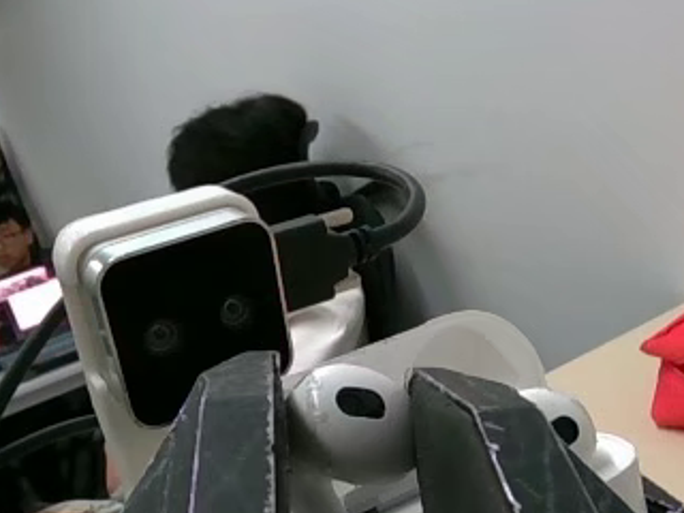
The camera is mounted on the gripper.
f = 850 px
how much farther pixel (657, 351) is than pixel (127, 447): 0.46 m.
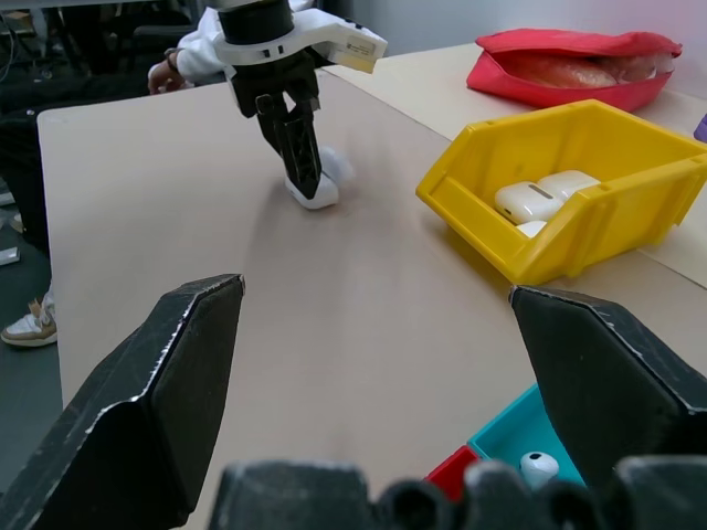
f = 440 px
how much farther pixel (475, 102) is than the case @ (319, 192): 0.21 m.
